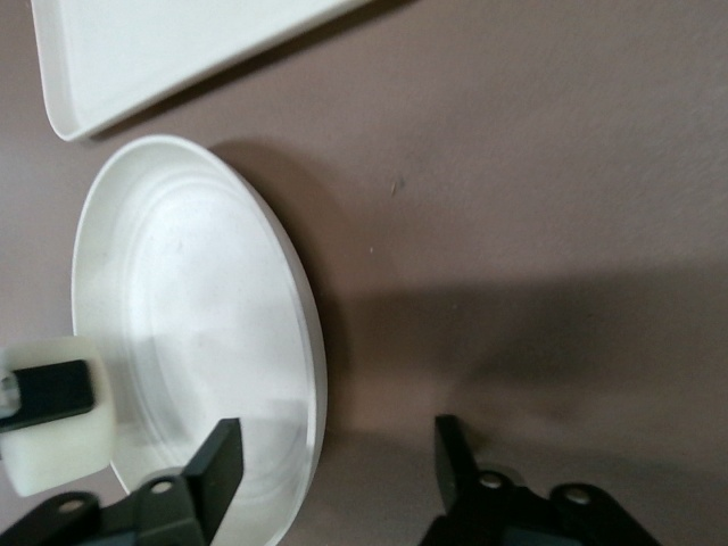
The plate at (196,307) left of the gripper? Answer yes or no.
yes
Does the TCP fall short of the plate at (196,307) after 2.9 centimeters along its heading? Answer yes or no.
yes
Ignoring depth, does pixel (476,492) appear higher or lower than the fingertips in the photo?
lower
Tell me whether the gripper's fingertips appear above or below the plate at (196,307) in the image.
below
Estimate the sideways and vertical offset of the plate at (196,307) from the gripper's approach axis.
left by 7.8 centimeters, then up by 3.4 centimeters
